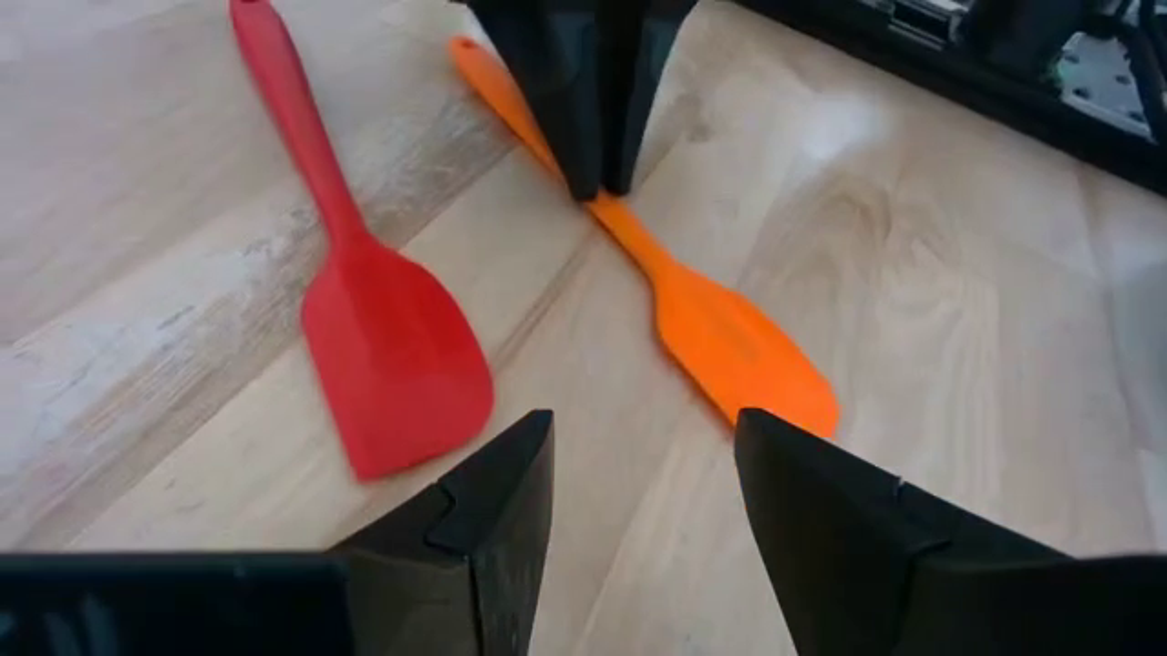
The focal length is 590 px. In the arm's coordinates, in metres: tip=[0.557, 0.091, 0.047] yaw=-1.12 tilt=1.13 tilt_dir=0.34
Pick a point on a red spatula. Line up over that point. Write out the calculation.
Red spatula: pixel (403, 372)
Going straight down, the gripper lands at: (596, 521)
Gap right in the image ≈ -0.050 m
Gap up in the image ≈ 0.032 m
Image right, in the arm's axes = (cos(yaw), sin(yaw)) = (cos(-1.12), sin(-1.12)) = (0.436, -0.900)
Image up, in the arm's axes = (-sin(yaw), cos(yaw)) = (0.900, 0.436)
Move = gap right · image right + gap up · image up = -0.050 · (0.436, -0.900) + 0.032 · (0.900, 0.436) = (0.007, 0.059) m
Target = tip + move = (0.557, 0.091) + (0.007, 0.059) = (0.564, 0.150) m
Length of the move = √(0.007² + 0.059²) = 0.059 m
Already lined up (within 0.02 m)? 0.059 ≥ 0.02, so no
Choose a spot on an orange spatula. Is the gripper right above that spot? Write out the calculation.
Orange spatula: pixel (752, 370)
Going straight down, the gripper lands at: (596, 521)
Gap right in the image ≈ 0.045 m
Gap up in the image ≈ 0.048 m
Image right, in the arm's axes = (cos(yaw), sin(yaw)) = (cos(-1.12), sin(-1.12)) = (0.436, -0.900)
Image up, in the arm's axes = (-sin(yaw), cos(yaw)) = (0.900, 0.436)
Move = gap right · image right + gap up · image up = 0.045 · (0.436, -0.900) + 0.048 · (0.900, 0.436) = (0.063, -0.020) m
Target = tip + move = (0.557, 0.091) + (0.063, -0.020) = (0.620, 0.071) m
Length of the move = √(0.063² + (-0.020)²) = 0.066 m
Lined up (within 0.02 m)? 0.066 ≥ 0.02, so no
